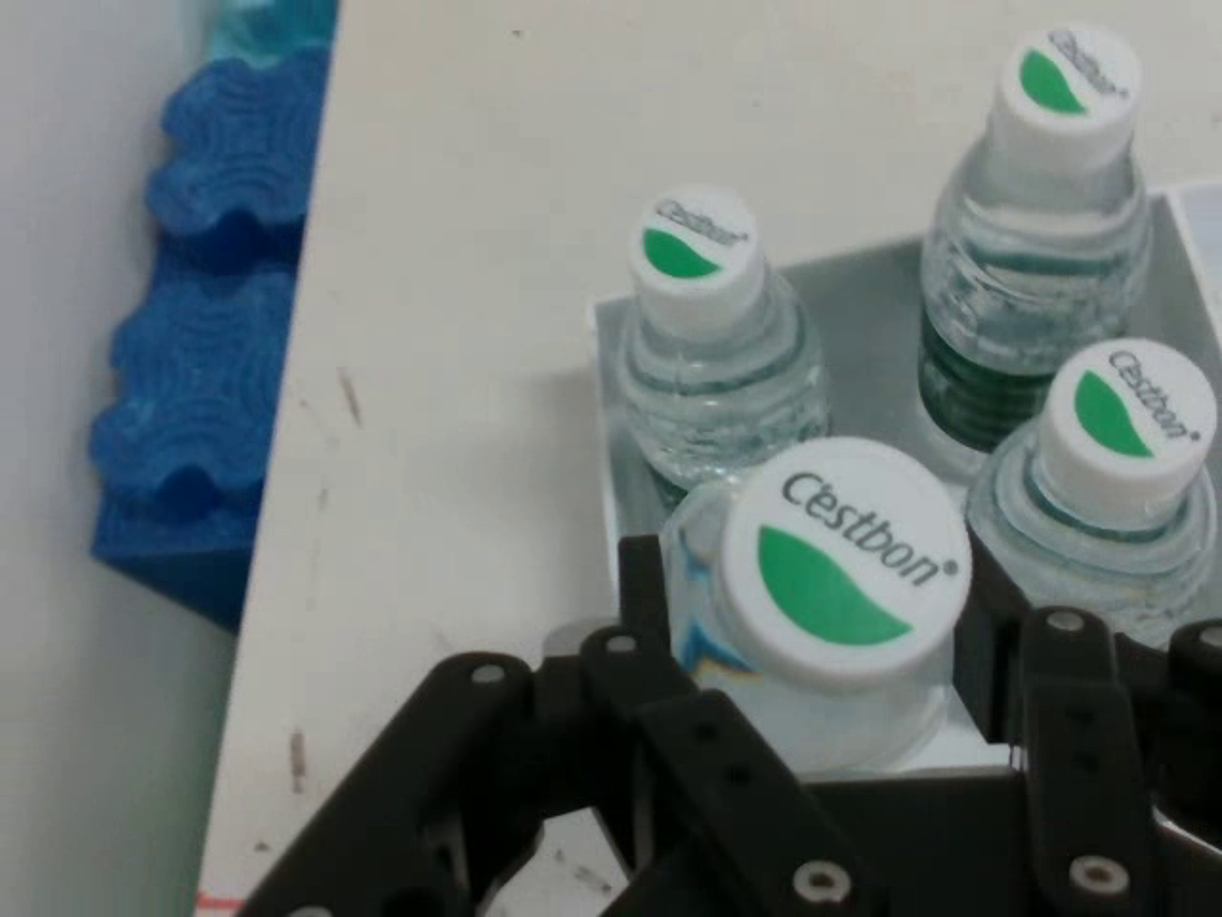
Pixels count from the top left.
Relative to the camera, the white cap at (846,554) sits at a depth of 7 inches.
